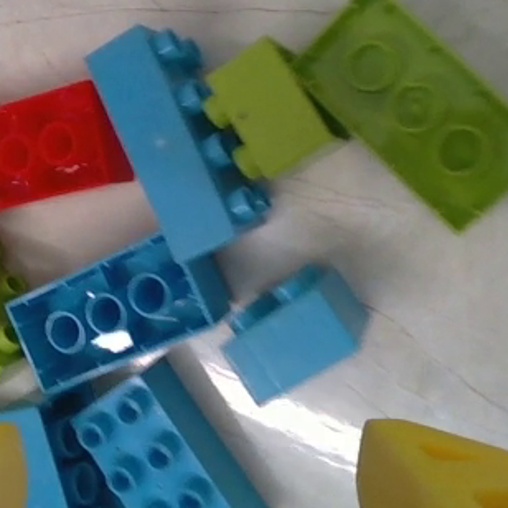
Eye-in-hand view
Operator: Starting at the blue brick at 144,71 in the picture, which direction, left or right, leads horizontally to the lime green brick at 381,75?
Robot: Right.
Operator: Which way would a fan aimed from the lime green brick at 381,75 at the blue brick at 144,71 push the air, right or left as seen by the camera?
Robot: Left.
